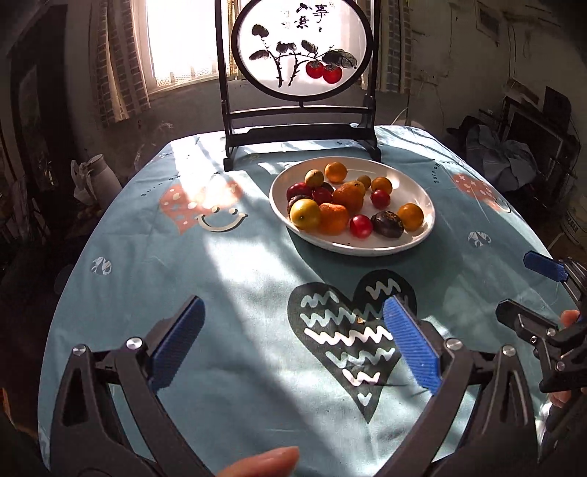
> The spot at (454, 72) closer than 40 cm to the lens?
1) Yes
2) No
2)
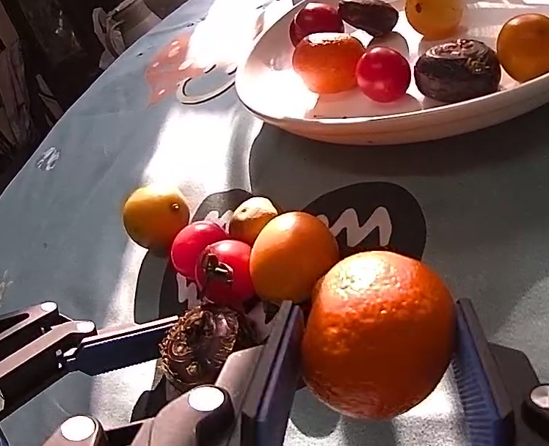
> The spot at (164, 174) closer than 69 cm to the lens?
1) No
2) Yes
2)
